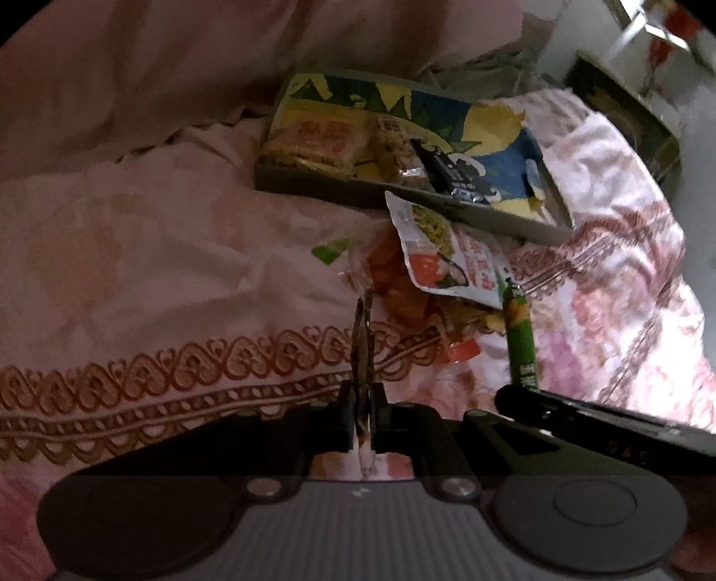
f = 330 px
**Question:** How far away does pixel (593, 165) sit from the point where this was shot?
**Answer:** 42.5 cm.

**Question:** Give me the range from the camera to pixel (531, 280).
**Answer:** 32.9 cm.

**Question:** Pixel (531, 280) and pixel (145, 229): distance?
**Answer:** 36.2 cm.

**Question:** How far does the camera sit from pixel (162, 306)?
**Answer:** 17.8 cm.

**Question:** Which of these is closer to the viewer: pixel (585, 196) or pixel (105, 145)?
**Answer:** Pixel (105, 145).

